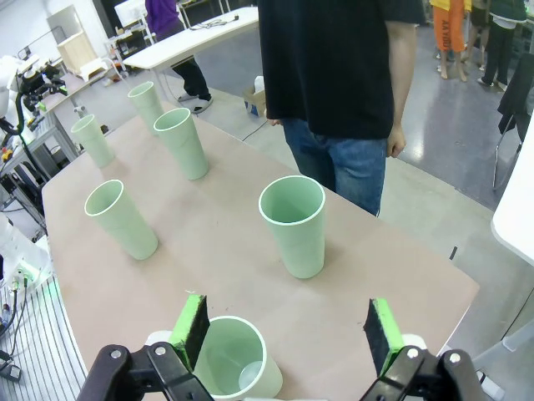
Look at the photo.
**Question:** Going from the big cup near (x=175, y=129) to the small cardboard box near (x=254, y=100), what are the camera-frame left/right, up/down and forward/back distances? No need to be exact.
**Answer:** 9cm to the right, then 75cm up, then 175cm forward

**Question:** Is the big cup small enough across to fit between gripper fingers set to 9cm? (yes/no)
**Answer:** yes

